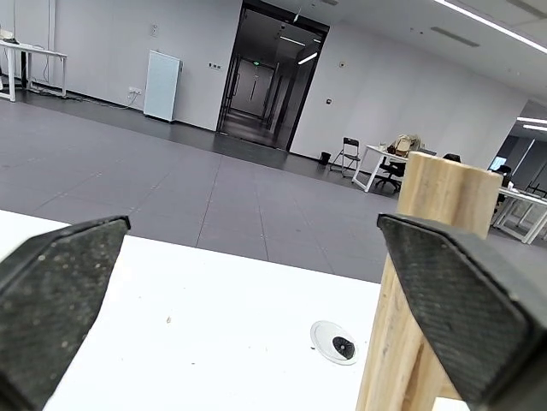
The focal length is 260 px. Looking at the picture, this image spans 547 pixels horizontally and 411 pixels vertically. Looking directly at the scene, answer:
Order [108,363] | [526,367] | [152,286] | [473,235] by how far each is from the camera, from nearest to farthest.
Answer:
[526,367], [473,235], [108,363], [152,286]

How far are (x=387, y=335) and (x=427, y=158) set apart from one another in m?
0.091

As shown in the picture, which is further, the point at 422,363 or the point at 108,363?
the point at 108,363

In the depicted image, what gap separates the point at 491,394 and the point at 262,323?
276 mm

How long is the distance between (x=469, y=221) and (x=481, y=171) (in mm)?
20

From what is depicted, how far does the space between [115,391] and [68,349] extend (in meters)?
0.184

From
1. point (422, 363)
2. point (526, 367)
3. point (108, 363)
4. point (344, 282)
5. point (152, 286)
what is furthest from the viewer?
point (344, 282)

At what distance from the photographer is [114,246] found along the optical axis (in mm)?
89

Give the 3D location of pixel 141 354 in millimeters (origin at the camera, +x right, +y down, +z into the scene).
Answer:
(-112, 127, 232)

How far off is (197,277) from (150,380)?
13.8 cm

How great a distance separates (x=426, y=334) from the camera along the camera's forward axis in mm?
72

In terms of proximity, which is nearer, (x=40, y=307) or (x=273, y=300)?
(x=40, y=307)

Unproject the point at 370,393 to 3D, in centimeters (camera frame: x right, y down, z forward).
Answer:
(6.1, 10.6, 15.1)

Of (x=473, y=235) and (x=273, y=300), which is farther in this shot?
(x=273, y=300)

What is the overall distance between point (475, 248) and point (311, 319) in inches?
11.85

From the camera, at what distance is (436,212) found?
0.360ft

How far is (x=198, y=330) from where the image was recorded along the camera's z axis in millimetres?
271

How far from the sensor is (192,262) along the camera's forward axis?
0.370 meters

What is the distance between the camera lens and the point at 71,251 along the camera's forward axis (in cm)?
6.7

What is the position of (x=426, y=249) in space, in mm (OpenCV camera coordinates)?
(44, 10, 71)

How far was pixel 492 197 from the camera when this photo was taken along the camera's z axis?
102mm

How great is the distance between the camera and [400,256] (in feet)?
0.276

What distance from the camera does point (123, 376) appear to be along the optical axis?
0.697 ft
